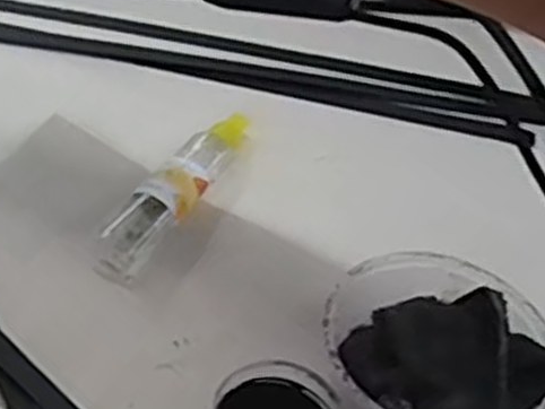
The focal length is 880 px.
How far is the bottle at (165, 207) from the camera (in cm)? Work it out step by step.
Opposite edges: (242, 113), (103, 270)
Real size ≈ 13.7 cm
Size in the image = √((242 - 103)² + (270 - 113)²) = 210 px
Depth = focal length × real size / size in the image = 880 × 13.7 / 210 = 57.4 cm
